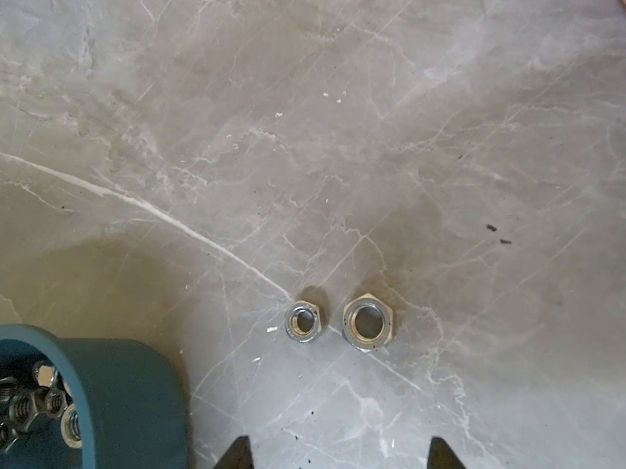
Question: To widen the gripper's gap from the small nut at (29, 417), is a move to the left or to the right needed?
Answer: Right

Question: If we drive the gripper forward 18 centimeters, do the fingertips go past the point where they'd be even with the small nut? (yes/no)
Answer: Yes

